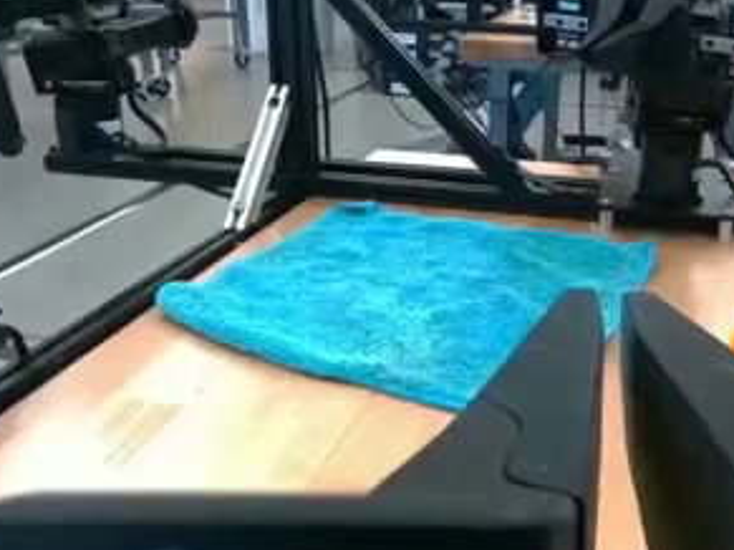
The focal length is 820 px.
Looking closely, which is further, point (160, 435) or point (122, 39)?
point (122, 39)

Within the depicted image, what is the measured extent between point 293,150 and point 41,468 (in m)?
0.448

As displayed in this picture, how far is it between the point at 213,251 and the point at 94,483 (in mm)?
293

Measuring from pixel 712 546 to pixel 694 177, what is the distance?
699 millimetres

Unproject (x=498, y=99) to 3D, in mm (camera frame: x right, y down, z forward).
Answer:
(354, -472, 2168)

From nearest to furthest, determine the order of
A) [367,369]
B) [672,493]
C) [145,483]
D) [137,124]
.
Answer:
[672,493]
[145,483]
[367,369]
[137,124]

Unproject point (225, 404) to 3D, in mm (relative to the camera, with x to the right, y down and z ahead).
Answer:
(-75, 71, 484)

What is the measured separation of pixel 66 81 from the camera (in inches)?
34.70

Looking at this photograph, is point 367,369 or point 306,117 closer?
point 367,369

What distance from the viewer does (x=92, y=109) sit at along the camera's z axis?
89.8 centimetres

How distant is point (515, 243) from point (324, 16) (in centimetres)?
33.7

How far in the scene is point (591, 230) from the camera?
71.6 centimetres

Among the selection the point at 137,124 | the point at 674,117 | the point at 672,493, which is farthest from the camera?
the point at 137,124

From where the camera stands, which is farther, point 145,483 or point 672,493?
point 145,483

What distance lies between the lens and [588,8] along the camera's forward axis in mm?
593

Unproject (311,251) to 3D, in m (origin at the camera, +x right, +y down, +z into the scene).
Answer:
(-0.042, -0.021, 0.688)

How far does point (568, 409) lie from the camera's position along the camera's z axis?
0.074 meters

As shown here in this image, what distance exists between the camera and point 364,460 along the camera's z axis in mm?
428

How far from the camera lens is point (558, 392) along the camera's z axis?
0.077 metres

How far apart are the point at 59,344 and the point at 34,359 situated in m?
0.019

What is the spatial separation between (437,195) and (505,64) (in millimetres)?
1235

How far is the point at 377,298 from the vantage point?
60.0 cm

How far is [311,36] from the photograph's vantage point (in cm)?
78.3
